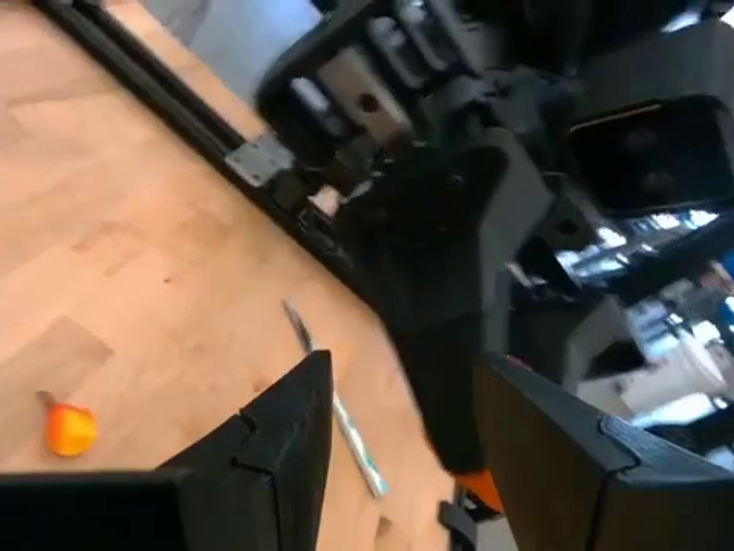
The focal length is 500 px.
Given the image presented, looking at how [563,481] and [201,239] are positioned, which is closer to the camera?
[563,481]

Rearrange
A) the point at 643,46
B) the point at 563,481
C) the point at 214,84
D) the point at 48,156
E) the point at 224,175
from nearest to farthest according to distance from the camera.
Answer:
1. the point at 563,481
2. the point at 643,46
3. the point at 48,156
4. the point at 224,175
5. the point at 214,84

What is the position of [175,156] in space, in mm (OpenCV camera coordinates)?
(-222, -137, 565)

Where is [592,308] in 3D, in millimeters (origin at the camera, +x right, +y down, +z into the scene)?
(75, 11, 166)

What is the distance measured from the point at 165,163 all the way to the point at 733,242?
1.998ft

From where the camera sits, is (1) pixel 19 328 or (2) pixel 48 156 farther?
(2) pixel 48 156

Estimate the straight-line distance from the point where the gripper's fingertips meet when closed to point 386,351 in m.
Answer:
0.523

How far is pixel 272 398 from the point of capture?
8.0cm

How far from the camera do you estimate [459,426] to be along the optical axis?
11.6 centimetres

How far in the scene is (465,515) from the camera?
539 millimetres

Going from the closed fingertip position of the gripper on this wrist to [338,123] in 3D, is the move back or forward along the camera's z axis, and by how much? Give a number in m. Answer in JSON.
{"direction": "forward", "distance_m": 0.039}

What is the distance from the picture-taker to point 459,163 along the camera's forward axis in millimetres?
129

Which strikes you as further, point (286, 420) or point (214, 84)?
point (214, 84)

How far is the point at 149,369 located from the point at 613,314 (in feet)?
1.145

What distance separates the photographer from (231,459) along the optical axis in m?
0.060

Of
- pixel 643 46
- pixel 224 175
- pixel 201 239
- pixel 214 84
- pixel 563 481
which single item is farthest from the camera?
pixel 214 84

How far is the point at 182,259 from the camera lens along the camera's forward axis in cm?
48.5

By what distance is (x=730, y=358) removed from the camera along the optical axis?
3763 millimetres

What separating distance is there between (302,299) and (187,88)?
0.313 meters

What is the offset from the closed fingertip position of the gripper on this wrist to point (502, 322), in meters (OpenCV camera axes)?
(0.027, -0.008, 0.016)

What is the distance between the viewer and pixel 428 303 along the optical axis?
132mm

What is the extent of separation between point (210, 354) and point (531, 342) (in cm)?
34.1

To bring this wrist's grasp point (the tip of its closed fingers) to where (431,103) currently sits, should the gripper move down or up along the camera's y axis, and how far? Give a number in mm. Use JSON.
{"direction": "up", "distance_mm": 69}

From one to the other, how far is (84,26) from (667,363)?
12.771 feet

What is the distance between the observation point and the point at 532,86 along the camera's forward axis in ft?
0.558

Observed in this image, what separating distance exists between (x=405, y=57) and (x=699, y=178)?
0.328 feet

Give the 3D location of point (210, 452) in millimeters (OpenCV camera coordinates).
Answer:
(-20, 23, 63)
